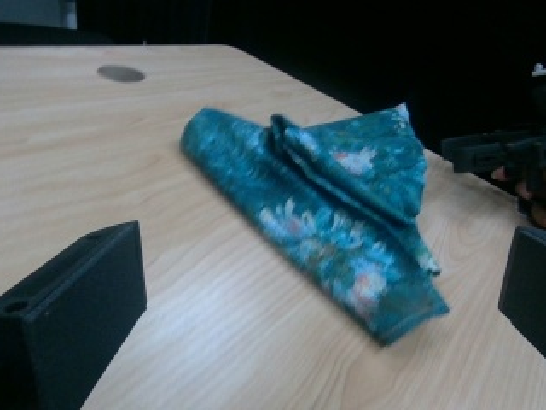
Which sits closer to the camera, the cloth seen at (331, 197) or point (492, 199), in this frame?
the cloth seen at (331, 197)
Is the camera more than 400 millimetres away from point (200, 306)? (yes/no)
no
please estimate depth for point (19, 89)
33.4 centimetres
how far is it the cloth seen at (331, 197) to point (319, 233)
3.6 centimetres
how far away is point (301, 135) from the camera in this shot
28.2 centimetres
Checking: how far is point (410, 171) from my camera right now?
30.2 centimetres
